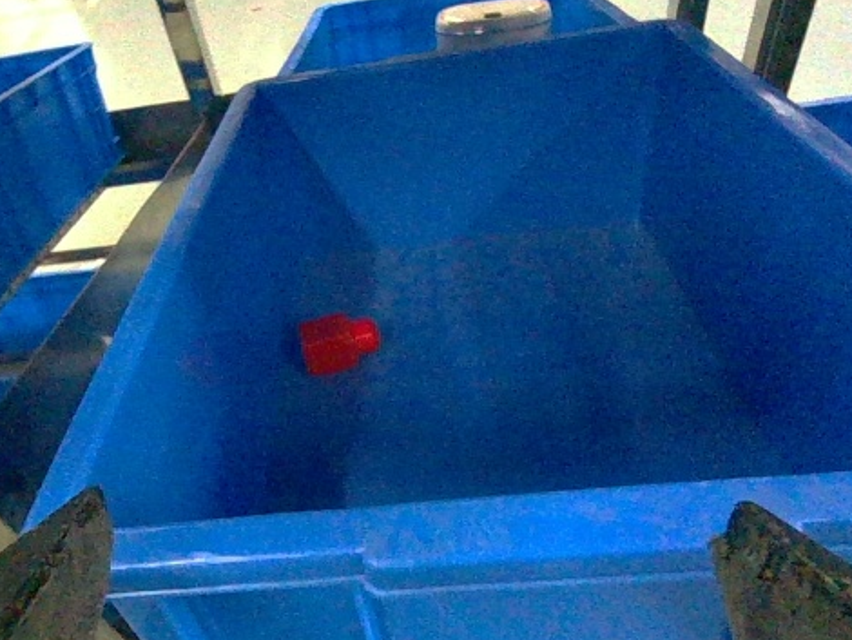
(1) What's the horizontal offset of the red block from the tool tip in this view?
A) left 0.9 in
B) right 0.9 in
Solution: A
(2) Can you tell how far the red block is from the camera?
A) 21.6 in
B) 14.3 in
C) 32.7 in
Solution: A
